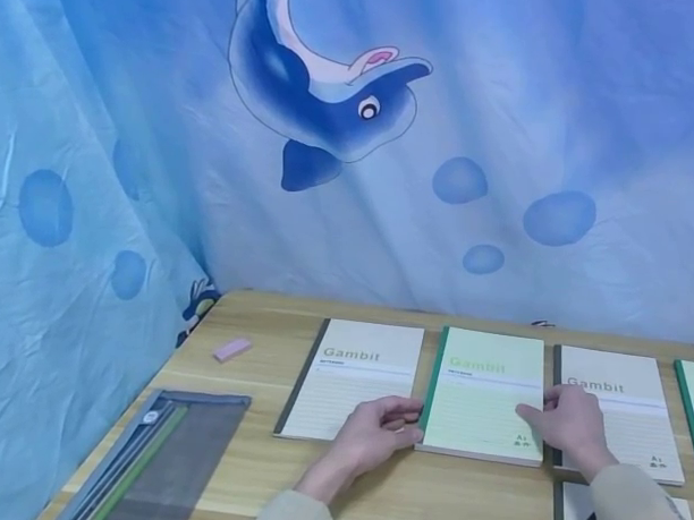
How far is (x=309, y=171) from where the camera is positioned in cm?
68.5

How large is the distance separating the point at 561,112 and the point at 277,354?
49.4 cm

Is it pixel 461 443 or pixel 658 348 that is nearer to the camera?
pixel 461 443

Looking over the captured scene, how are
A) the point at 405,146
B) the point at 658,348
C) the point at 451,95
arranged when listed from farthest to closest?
the point at 658,348 → the point at 405,146 → the point at 451,95

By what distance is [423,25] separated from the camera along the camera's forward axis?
1.688 ft

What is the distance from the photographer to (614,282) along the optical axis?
0.652m

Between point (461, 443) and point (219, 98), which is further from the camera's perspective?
point (219, 98)

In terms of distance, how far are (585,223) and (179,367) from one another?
1.810 ft

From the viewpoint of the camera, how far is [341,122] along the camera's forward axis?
2.000 feet

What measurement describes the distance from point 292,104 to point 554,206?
0.331 m

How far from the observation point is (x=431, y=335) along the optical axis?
74.7 cm

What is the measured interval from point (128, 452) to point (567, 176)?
58.2 cm

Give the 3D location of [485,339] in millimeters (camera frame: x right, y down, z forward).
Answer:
(195, 128, 730)

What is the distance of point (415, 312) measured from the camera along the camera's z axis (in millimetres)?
811

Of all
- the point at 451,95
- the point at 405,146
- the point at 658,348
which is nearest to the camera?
the point at 451,95

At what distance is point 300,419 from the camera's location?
64.2cm

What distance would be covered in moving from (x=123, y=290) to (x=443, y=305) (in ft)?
1.346

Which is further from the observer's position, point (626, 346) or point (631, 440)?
point (626, 346)

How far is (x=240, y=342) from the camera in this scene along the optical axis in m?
0.766

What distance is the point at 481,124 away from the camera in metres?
0.565

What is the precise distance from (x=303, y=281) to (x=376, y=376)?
0.216 m

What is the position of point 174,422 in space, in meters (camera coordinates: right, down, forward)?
(-0.189, 0.206, 0.662)

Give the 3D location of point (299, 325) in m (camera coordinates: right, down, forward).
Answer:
(-0.064, 0.105, 0.799)
